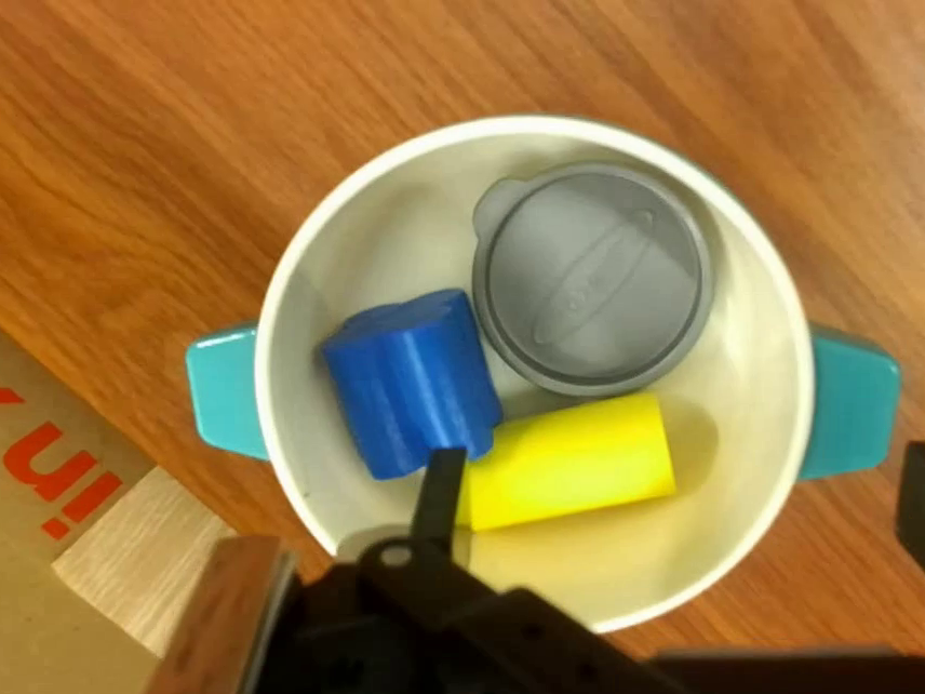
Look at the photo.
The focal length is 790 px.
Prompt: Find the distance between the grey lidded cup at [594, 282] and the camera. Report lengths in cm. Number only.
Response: 21.9

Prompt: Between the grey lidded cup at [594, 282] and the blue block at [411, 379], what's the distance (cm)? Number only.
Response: 5.8

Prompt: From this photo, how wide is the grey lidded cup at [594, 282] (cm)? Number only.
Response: 6.6

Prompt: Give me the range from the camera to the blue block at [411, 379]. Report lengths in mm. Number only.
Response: 200

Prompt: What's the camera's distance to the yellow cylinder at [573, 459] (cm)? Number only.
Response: 21.2

